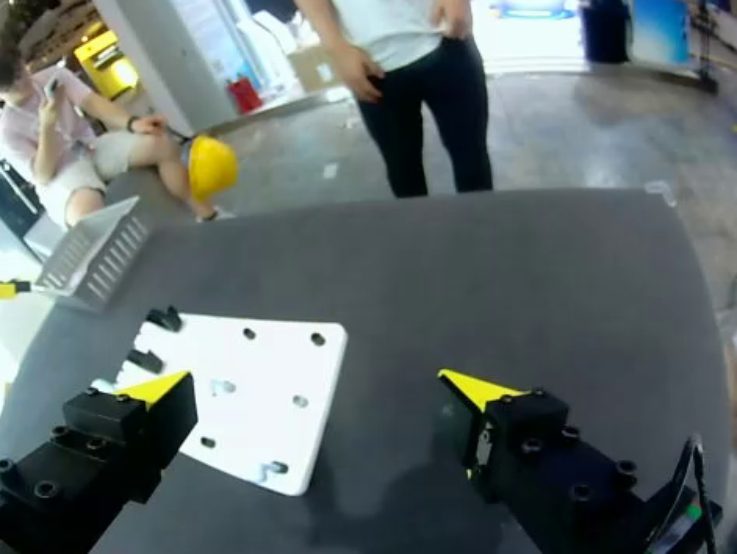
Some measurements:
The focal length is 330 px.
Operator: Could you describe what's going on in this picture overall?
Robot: Two black gripper fingers with yellow tips reach over a dark grey table holding a white panel with holes and a slotted basket. Behind the table, one person stands in a light top and dark trousers while another sits at the left holding something up near their face. The floor is grey, and there are bright areas in the background.
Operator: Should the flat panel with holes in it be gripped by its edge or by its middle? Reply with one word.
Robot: Edge
Operator: Relative to the camera, is the spot at (384, 468) nearer than the spot at (263, 36)?
Robot: Yes.
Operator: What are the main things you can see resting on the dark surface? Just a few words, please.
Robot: A white panel with holes and a slotted basket
Operator: Am I right that the spot at (152, 41) is closer to the camera than the board near (248, 390), or not?
Robot: No.
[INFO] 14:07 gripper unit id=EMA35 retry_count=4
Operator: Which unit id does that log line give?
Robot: The log line gives the unit id as EMA35.
